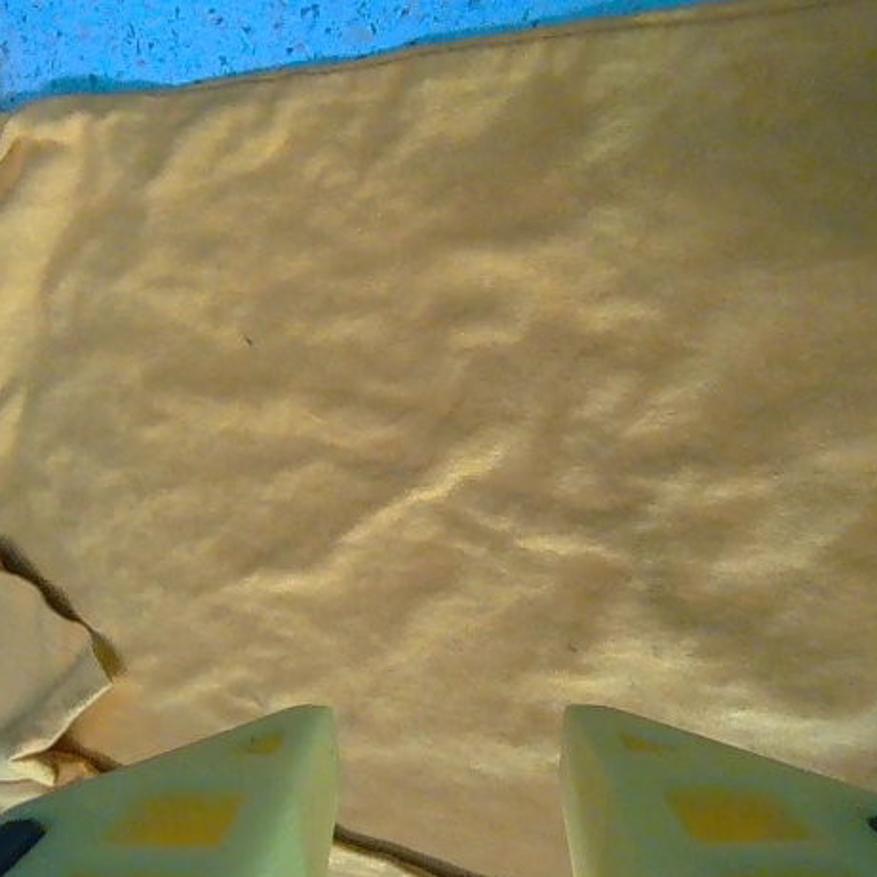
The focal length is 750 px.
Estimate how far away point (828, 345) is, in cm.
15.3
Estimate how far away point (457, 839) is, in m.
0.225
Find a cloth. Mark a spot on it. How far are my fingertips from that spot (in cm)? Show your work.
Where the fingertips would meet: at (447, 740), depth ≈ 9.3 cm
Cloth: at (448, 394), depth ≈ 19.6 cm
Forward = object depth − fingertip depth = 19.6 − 9.3 = 10.3 cm
Right of the fingertips ≈ 0.2 cm
Down from the fingertips ≈ -5.3 cm
Straight-line distance = √(forward² + right² + down²) = √(10.3² + 0.2² + (-5.3)²) = 11.6 cm
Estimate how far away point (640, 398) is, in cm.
17.3
